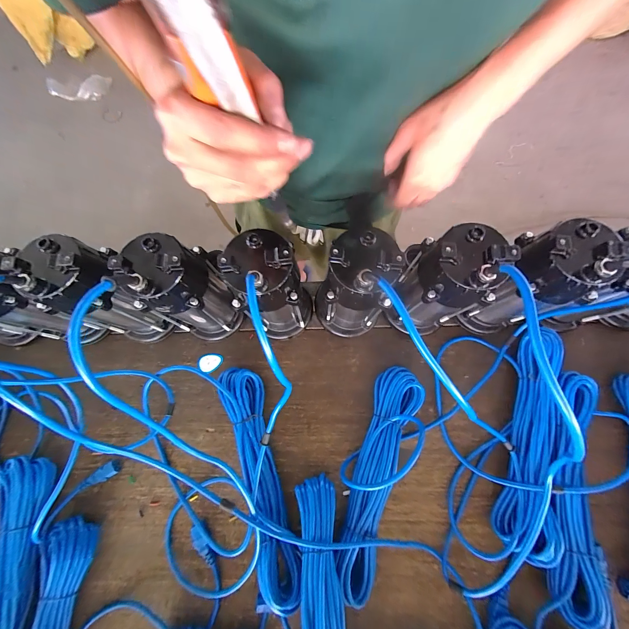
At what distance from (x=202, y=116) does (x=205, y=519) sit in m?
0.562

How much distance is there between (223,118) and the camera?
16.7 centimetres

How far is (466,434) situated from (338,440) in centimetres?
22.8

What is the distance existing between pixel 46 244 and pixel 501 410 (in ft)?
2.366

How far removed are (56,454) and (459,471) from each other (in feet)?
2.291

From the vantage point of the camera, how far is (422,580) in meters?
0.442

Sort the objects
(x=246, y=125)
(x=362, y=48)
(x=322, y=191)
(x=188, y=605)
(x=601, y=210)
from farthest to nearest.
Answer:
(x=601, y=210) → (x=188, y=605) → (x=322, y=191) → (x=362, y=48) → (x=246, y=125)

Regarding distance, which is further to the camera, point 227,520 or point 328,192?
point 227,520

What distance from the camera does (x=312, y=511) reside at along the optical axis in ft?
1.348

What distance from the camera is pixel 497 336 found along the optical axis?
0.516 meters

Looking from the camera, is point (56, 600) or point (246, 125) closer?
point (246, 125)

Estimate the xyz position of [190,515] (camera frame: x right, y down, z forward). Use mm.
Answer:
(-203, 328, 451)

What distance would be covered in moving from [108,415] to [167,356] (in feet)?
0.450

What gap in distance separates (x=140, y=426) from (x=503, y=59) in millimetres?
699

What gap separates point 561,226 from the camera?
0.330 meters

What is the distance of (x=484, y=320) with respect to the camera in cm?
51.1

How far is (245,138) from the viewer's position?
0.170 meters

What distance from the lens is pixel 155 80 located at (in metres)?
0.282

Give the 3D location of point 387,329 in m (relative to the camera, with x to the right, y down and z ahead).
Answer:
(0.141, 0.028, 0.535)

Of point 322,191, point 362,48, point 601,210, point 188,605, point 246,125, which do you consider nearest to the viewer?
point 246,125

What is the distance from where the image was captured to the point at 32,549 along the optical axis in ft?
1.414

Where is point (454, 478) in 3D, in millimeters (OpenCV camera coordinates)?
(236, 276, 465)

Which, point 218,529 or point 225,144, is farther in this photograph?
point 218,529
